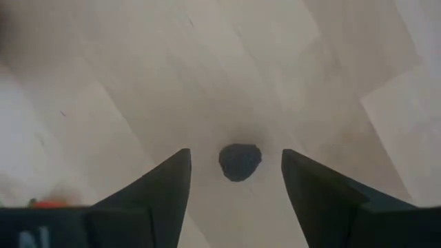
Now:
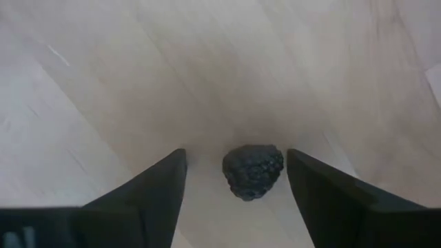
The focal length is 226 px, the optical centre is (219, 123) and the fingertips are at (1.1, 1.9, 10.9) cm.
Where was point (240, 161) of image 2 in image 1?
[231, 155]
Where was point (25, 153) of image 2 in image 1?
[82, 147]
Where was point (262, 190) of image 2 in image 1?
[246, 175]
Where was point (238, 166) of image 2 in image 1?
[229, 158]
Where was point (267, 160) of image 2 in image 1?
[250, 155]
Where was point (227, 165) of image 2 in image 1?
[221, 157]
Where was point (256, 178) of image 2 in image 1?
[242, 167]
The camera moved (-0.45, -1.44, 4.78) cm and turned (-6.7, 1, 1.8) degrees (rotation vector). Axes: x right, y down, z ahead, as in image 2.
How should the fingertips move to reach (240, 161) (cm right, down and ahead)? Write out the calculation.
In image 1: (231, 155)
Lens distortion: small
Without the rotation = (231, 155) rotated by (6.7, -1, -1.8) degrees = (228, 128)
Shift in y = 128 - 161 = -33 px
Pixels from centre = 128 - 123 = 5 px
Depth = (focal length · move down - pixels from centre · move ahead) / shift = (226 · (-1.44) - 5 · 4.78) / (-33) = (-325.44 - 23.9) / (-33) = -349.34 / (-33) = 10.6 cm
Right of the camera = (x - centre x) · depth / focal length = (240 - 219) · 10.6 / 226 = 1.0 cm
Down from the camera = (y - centre y) · depth / focal length = (161 - 123) · 10.6 / 226 = 1.8 cm
From the fingertips = (right, down, depth) - fingertips = (1.0, 1.8, 10.6) - (1.1, 1.9, 10.9) = (-0.1, -0.1, -0.3) cm
Between the fingers? yes
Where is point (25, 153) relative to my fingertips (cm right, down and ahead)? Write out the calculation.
In image 1: (82, 147)
Lens distortion: small
Without the rotation = (82, 147) rotated by (6.7, -1, -1.8) degrees = (78, 125)
Shift in x = 78 - 25 = 53 px
Pixels from centre = 78 - 219 = -141 px
Depth = (focal length · move right - pixels from centre · move ahead) / shift = (226 · (-0.45) - (-141) · 4.78) / 53 = (-101.7 - (-673.98)) / 53 = 572.28 / 53 = 10.8 cm
Right of the camera = (x - centre x) · depth / focal length = (25 - 219) · 10.8 / 226 = -9.3 cm
Down from the camera = (y - centre y) · depth / focal length = (153 - 123) · 10.8 / 226 = 1.4 cm
From the fingertips = (right, down, depth) - fingertips = (-9.3, 1.4, 10.8) - (1.1, 1.9, 10.9) = (-10.4, -0.5, -0.1) cm
Between the fingers? no
